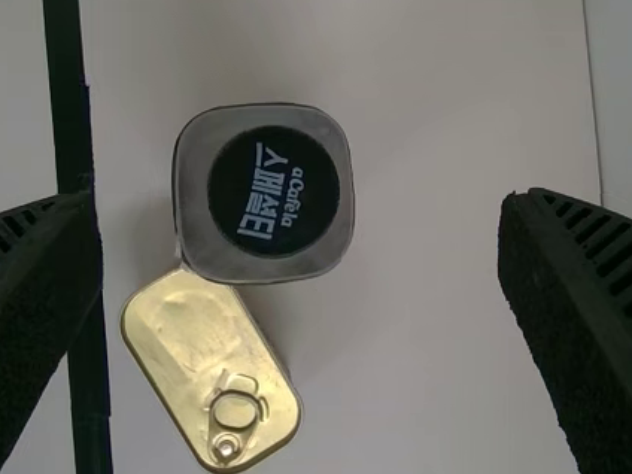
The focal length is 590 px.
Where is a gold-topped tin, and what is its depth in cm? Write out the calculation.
Position in the image: (209, 370)
Edge pixels: (158, 281), (265, 455)
Span in the image = sqrt((265 - 158)^2 + (455 - 281)^2) = 204 px
Actual span ≈ 9.8 cm
Distance from the camera = focal length * actual span / span in the image = 590 * 9.8 / 204 = 28.3 cm
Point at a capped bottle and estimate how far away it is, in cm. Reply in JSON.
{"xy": [263, 194], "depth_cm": 16.8}
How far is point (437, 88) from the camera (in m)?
0.35
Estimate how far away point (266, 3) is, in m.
0.34
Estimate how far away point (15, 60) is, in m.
0.31
